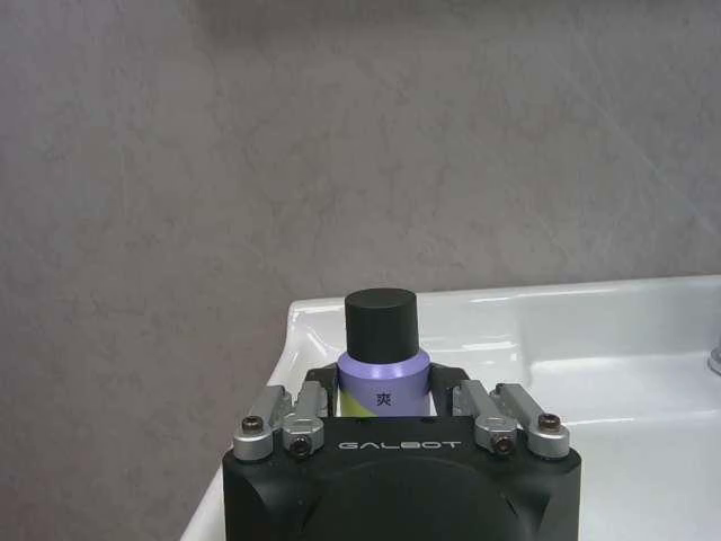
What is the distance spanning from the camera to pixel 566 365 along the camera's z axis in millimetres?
416

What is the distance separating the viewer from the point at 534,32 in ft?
1.27

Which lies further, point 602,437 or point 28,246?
point 28,246

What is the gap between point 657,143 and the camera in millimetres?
406

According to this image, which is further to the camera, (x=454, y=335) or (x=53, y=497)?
(x=53, y=497)

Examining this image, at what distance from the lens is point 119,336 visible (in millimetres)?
473

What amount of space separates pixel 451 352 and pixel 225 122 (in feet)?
0.98

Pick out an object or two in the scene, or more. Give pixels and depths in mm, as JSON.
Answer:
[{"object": "purple bottle", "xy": [383, 384], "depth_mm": 199}]

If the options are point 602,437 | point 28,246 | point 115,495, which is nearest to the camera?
point 602,437

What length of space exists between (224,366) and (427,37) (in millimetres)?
380

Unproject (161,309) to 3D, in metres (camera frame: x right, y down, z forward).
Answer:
(-0.209, 0.034, 0.463)

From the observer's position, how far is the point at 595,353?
42.3cm

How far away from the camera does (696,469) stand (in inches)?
13.02

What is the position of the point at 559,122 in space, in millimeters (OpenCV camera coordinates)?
(181, -141, 404)

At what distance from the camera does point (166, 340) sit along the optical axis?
18.57 inches

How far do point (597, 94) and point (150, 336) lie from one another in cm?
49.8

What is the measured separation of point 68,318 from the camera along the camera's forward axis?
1.542 feet

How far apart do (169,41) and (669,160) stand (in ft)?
1.55
